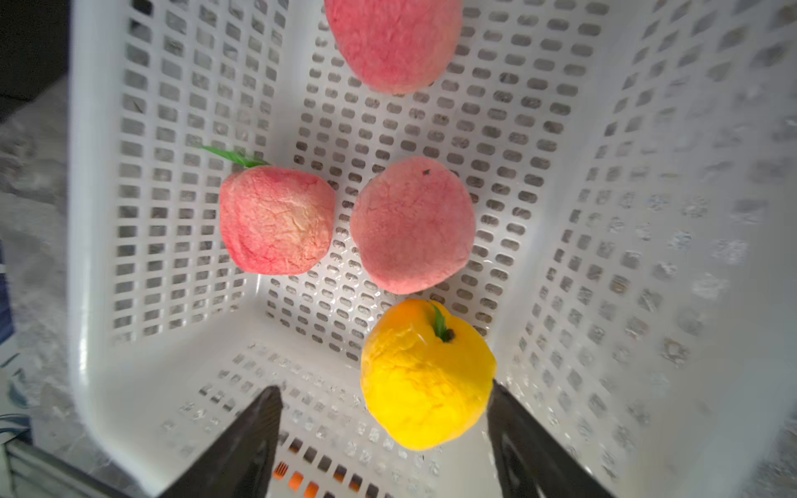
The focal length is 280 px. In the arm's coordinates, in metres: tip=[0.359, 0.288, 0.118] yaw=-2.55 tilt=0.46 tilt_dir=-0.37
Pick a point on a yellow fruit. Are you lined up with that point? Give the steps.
Yellow fruit: pixel (427, 375)
Going straight down, the gripper lands at: (413, 344)
Offset right in the picture ≈ 0.007 m
Offset up in the picture ≈ -0.012 m
Picture right, in the arm's axes = (cos(yaw), sin(yaw)) = (cos(-2.55), sin(-2.55)) = (-0.830, -0.558)
Picture up, in the arm's axes = (-sin(yaw), cos(yaw)) = (0.558, -0.830)
Move = offset right × picture right + offset up × picture up = 0.007 × (-0.830, -0.558) + (-0.012) × (0.558, -0.830) = (-0.013, 0.006) m
New position = tip + move = (0.359, 0.288) + (-0.013, 0.006) = (0.346, 0.294) m
Length of the move = √((-0.013)² + 0.006²) = 0.014 m
Lined up (within 0.02 m)? 0.014 < 0.02, so yes
